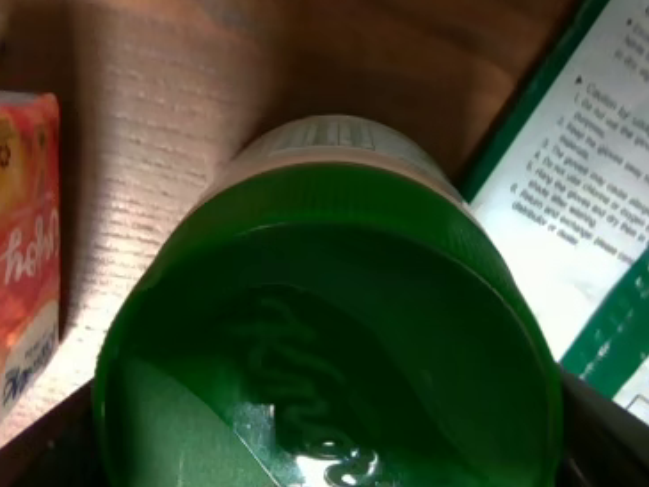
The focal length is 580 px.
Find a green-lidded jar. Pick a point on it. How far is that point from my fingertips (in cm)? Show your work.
Where the fingertips would meet: at (311, 419), depth ≈ 9.5 cm
Green-lidded jar: at (328, 381), depth ≈ 7.9 cm
Forward = object depth - fingertip depth = 7.9 - 9.5 = -1.6 cm
Right of the fingertips ≈ 0.2 cm
Down from the fingertips ≈ -1.1 cm
Straight-line distance = sqrt(forward^2 + right^2 + down^2) = sqrt((-1.6)^2 + 0.2^2 + (-1.1)^2) = 2.0 cm
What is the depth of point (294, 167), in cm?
9.1
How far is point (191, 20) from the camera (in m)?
0.145
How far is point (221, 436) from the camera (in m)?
0.081
